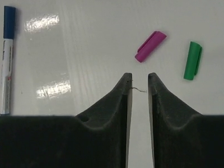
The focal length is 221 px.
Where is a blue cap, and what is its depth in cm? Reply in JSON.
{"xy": [9, 23], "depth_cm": 26.7}
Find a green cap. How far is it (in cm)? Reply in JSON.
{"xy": [193, 60], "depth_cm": 23.8}
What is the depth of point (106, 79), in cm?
25.9
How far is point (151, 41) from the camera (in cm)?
24.5
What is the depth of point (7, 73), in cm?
26.8
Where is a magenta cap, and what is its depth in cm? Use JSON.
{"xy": [150, 46], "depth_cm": 24.5}
